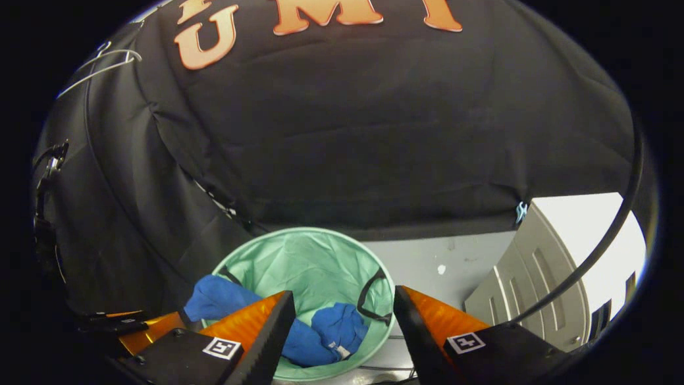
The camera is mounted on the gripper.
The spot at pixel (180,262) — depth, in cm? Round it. About 76 cm.
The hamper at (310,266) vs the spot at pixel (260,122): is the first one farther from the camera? No.
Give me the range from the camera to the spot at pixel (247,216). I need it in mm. About 1048 mm.
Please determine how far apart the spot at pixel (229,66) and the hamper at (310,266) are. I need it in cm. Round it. About 80 cm.
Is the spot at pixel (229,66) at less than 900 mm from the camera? Yes.
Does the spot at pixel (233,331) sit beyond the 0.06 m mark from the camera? Yes.
